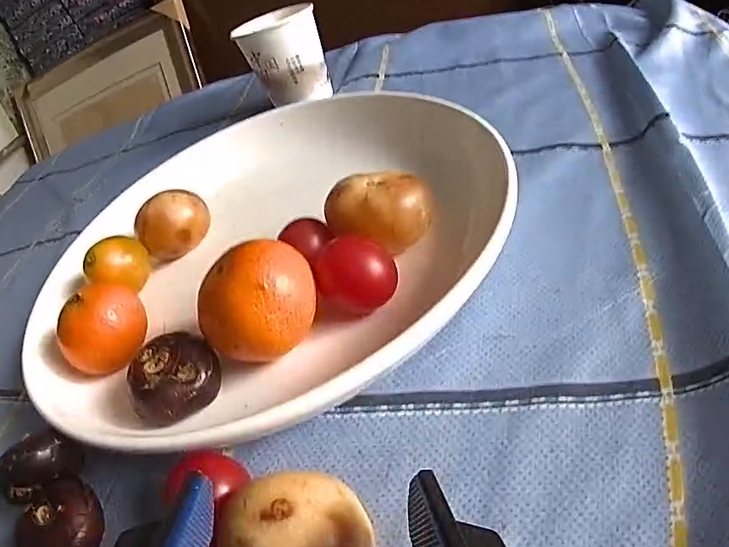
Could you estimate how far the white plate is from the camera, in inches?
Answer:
12.6 inches
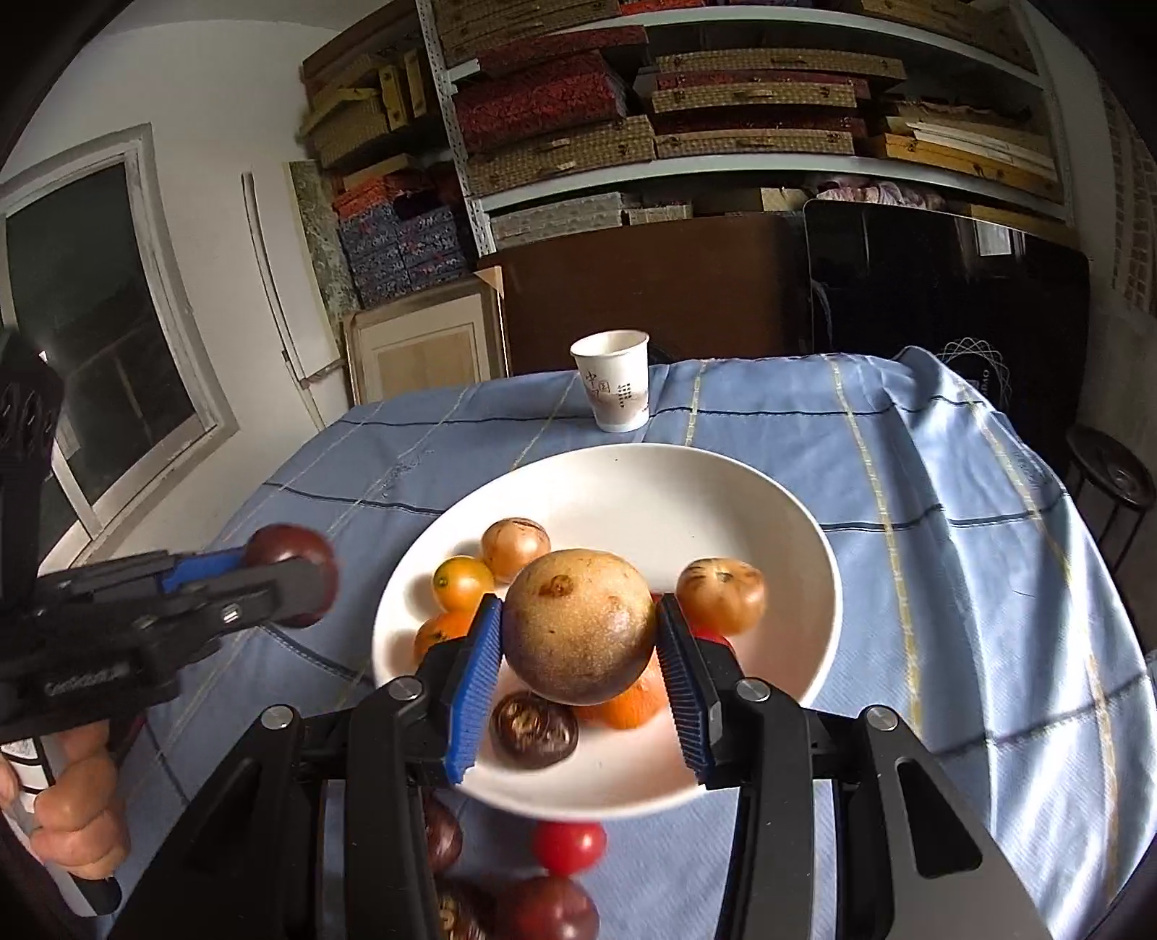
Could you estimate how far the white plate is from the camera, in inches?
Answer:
12.0 inches
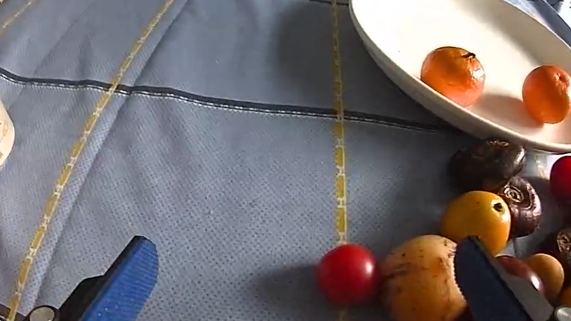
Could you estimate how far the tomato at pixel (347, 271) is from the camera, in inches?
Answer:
5.7 inches
